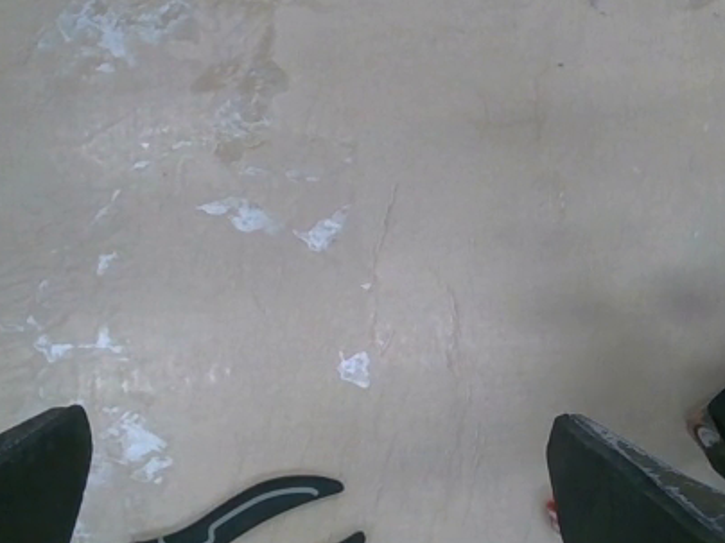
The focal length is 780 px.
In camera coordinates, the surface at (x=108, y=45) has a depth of 394 millimetres.
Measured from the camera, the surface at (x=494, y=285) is 394 millimetres away.
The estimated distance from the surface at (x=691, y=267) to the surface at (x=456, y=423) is 148 millimetres.
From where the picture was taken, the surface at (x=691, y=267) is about 403 millimetres away.
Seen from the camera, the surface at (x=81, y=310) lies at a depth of 376 millimetres.
